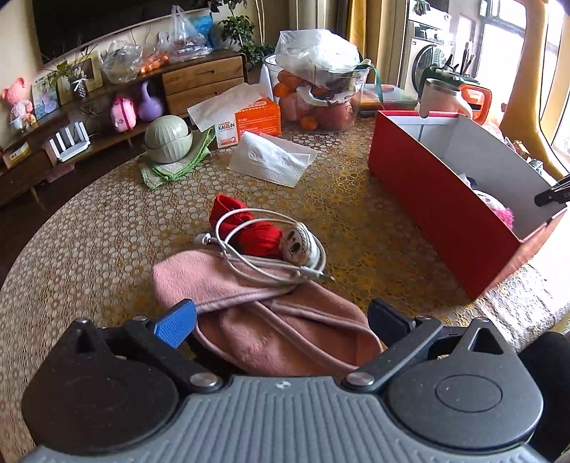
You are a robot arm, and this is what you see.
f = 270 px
0.5 m — is the spot at pixel (297, 229) closer than that to the camera?
(A) No
(B) Yes
=> B
The spot at pixel (180, 69) vs the red doll @ (257, 235), which is nearer the lens?
(A) the red doll @ (257, 235)
(B) the spot at pixel (180, 69)
=> A
Which one's nearer, the table @ (89, 242) or the red box @ (438, 214)?
(A) the table
(B) the red box
=> B
So how far away from us is the white tissue @ (274, 160) in this picture?
(A) 0.042 m
(B) 0.422 m
(C) 0.196 m
(D) 0.091 m
=> B
The spot at pixel (264, 138) — depth?
(A) 0.256 m
(B) 0.777 m
(C) 1.353 m
(D) 0.446 m
=> D
I'd like to know how much farther the spot at pixel (491, 163) is than the spot at pixel (451, 321) from where the camera is.
(A) 0.168 m
(B) 0.393 m
(C) 0.257 m
(D) 0.110 m
=> D
distance from the red doll @ (257, 235) to the red box @ (438, 214)?
(A) 0.420 m
(B) 0.219 m
=> B
If I'm looking through this camera, how far away is the spot at pixel (148, 194)?
(A) 0.402 m
(B) 0.237 m
=> A
